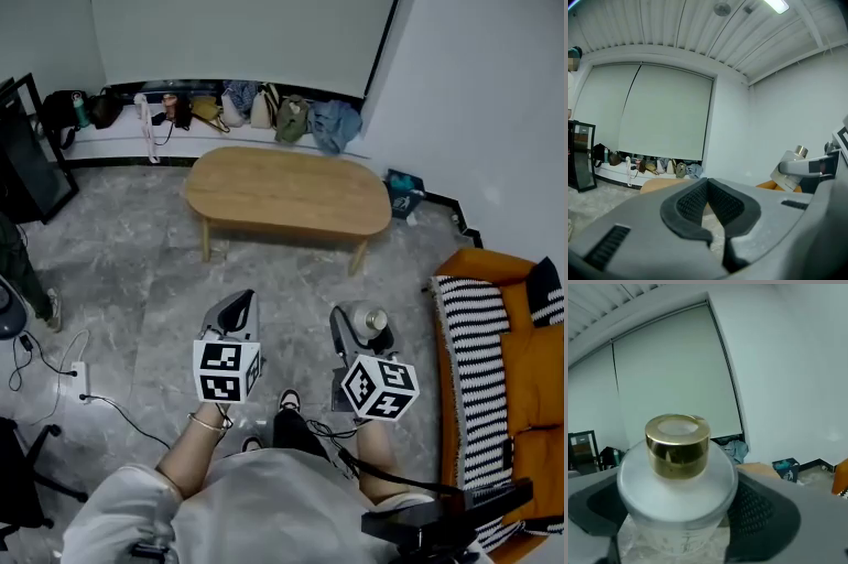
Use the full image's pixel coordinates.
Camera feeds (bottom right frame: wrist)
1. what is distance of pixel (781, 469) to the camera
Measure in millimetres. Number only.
1315
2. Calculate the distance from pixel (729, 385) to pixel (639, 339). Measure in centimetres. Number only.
160.8
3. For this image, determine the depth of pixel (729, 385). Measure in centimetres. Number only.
163.3
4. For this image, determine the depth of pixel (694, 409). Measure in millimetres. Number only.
1692
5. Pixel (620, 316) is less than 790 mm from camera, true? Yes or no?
No.
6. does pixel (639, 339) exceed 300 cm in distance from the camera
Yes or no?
No.
